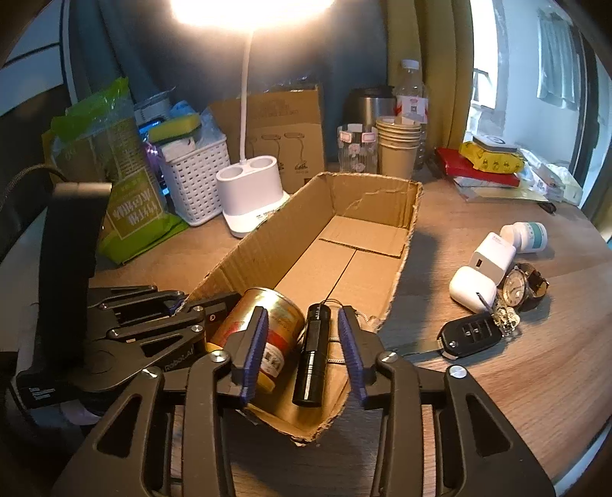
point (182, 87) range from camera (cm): 36.6
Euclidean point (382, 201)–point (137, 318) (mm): 283
